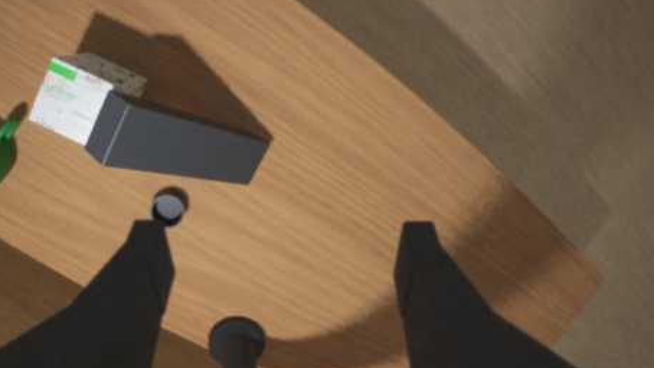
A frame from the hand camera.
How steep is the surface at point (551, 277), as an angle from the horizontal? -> ~0 degrees
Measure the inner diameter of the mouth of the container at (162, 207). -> ~0.041 m
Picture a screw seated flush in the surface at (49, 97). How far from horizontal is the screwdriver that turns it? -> ~90 degrees
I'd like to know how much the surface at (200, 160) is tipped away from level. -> ~45 degrees
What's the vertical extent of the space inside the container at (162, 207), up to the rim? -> ~0.029 m
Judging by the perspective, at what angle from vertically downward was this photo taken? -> ~23 degrees
